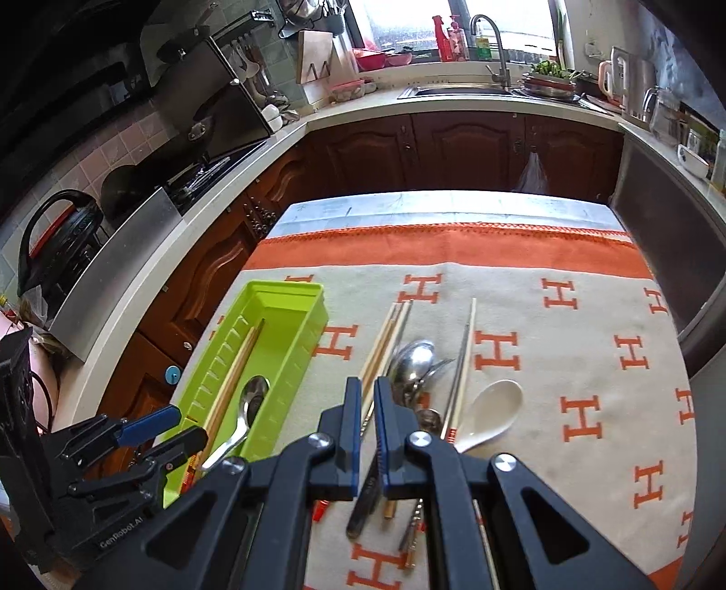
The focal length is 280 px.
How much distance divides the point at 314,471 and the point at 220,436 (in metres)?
0.256

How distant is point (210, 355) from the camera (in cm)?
28.7

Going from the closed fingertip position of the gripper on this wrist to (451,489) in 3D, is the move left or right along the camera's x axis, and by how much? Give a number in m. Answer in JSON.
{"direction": "right", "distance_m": 0.021}

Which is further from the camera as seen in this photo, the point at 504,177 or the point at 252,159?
the point at 504,177

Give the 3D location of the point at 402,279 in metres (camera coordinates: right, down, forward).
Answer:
(0.047, -0.041, 0.340)

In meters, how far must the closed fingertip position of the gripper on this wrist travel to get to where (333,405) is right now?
0.144

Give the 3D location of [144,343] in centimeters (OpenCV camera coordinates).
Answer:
(-38.3, 5.3, 37.1)

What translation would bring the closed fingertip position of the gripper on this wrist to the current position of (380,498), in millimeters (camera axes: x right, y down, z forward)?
(13, 116, 63)

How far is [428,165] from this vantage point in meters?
0.814

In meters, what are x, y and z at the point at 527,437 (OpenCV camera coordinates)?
(0.141, 0.108, 0.193)

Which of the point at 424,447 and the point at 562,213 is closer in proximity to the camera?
the point at 424,447

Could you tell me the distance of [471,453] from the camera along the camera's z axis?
200 mm

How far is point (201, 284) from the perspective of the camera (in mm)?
504

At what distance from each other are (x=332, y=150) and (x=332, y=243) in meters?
0.631

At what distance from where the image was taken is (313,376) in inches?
11.25

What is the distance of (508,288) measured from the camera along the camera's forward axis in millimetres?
293

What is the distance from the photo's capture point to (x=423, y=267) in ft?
1.124

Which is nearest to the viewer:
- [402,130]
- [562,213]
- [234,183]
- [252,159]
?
[562,213]

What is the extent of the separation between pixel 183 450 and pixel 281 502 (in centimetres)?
12.8

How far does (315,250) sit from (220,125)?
738 millimetres

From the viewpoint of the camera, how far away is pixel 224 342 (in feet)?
1.004

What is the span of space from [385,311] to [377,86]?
1274 mm

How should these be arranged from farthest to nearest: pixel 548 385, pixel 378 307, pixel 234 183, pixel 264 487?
1. pixel 234 183
2. pixel 378 307
3. pixel 548 385
4. pixel 264 487

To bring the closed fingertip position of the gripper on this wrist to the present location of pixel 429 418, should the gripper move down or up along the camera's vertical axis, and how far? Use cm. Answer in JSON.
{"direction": "down", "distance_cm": 5.3}

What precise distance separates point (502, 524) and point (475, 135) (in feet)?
3.057

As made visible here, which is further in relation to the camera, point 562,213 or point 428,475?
point 562,213

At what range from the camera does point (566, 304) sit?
0.259 metres
